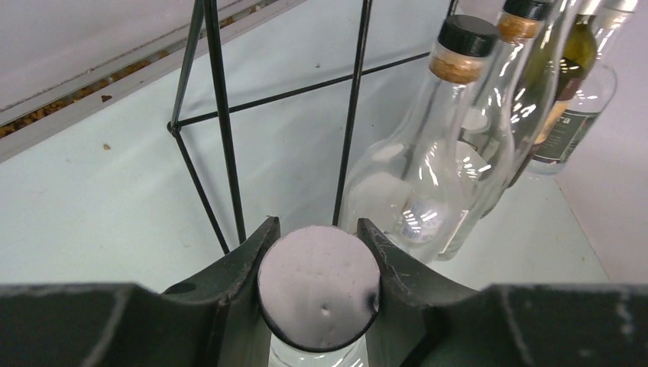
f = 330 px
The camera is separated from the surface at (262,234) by 118 millimetres.
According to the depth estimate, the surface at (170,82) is 298 millimetres from the camera.
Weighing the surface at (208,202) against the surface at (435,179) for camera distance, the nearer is the surface at (435,179).
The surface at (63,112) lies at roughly 292 millimetres from the camera.
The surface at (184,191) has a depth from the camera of 292 millimetres.
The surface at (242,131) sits 326 millimetres from the camera.
